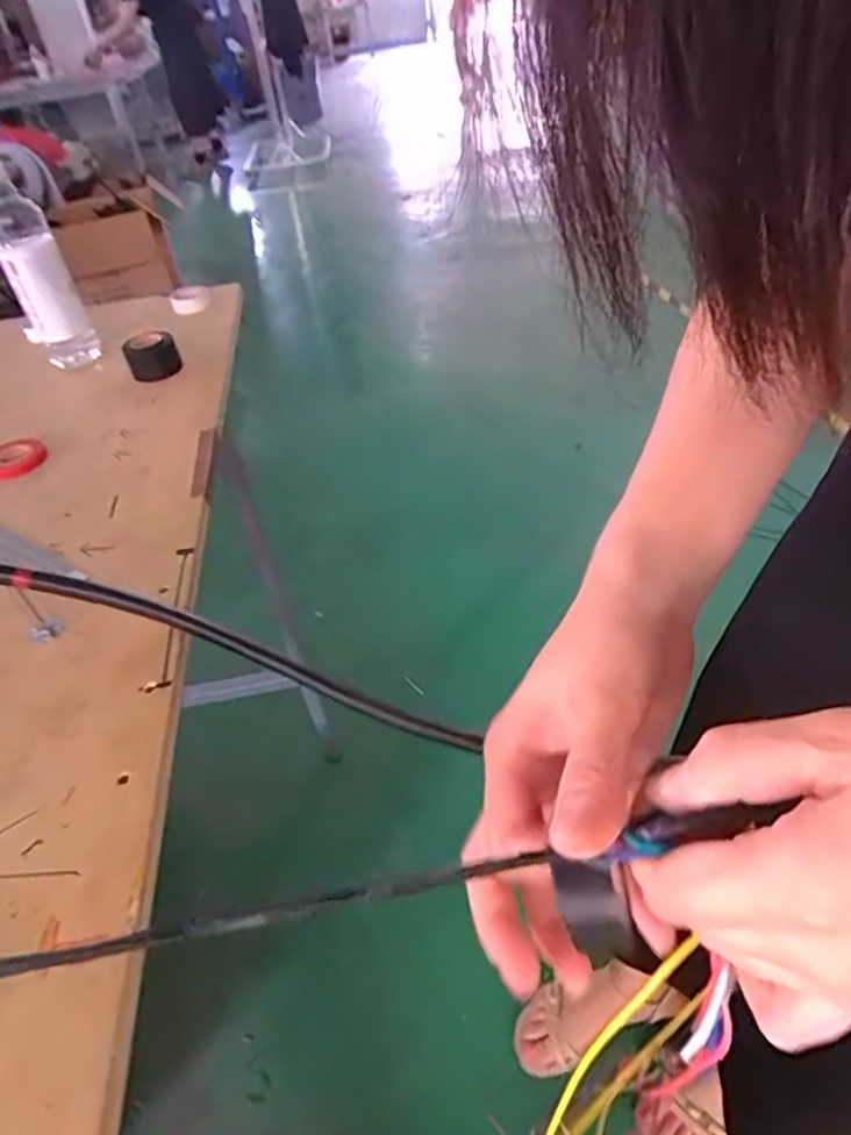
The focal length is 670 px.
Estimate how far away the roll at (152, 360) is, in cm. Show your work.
Edge pixels: (142, 332), (162, 381)
Physical size ≈ 6.4 cm
Size in pixels = √((162 - 142)² + (381 - 332)²) = 53 px
Depth = focal length × physical size / size in pixels = 670 × 6.4 / 53 = 80.9 cm
